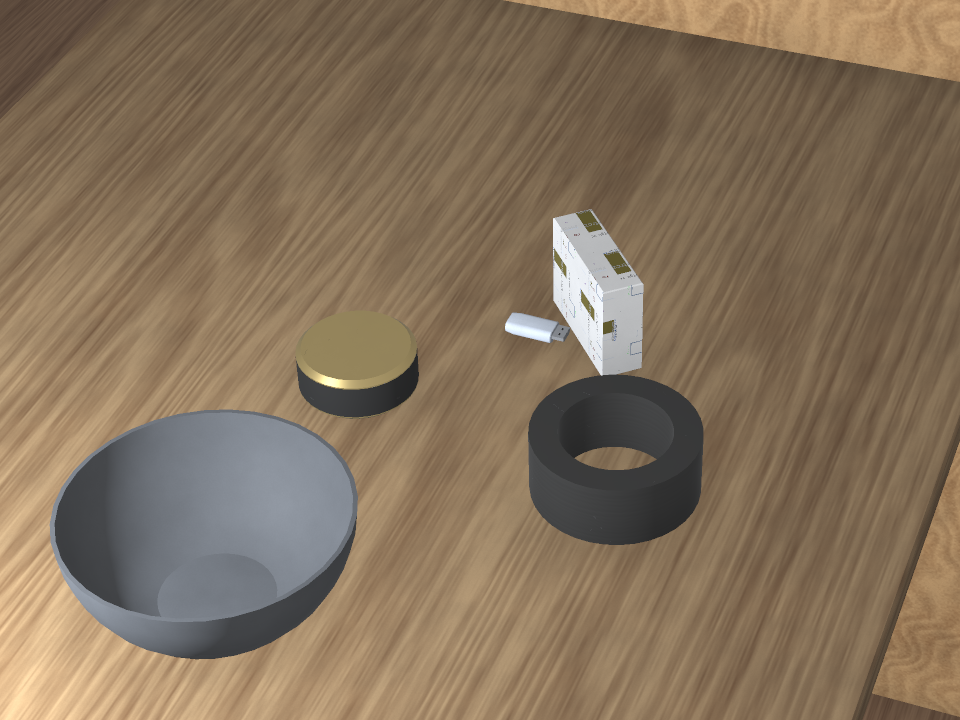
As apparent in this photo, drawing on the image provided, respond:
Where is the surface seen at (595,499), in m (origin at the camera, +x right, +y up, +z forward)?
(0.073, -0.089, 1.391)

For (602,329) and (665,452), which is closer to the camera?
(665,452)

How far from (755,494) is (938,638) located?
33.55 inches

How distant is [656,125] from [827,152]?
0.463 ft

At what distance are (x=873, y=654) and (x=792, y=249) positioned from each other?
41.3cm

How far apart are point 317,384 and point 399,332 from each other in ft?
0.239

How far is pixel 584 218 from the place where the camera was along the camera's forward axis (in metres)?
1.561

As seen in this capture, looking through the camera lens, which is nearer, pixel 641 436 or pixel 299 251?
pixel 641 436

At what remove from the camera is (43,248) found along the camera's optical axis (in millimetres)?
1682

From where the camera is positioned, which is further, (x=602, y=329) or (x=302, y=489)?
(x=602, y=329)

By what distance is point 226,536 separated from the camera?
142.0 cm

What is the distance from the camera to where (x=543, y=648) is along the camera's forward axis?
1346mm

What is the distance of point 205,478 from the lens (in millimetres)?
1423

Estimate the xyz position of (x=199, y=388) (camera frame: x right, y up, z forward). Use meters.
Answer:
(-0.198, -0.020, 1.548)

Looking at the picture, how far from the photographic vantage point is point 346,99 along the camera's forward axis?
1832 mm

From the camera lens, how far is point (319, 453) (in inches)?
54.62

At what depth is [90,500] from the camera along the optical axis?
138.1 cm

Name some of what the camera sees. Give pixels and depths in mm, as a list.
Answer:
- box (597, 293): 1506 mm
- plug (536, 328): 1573 mm
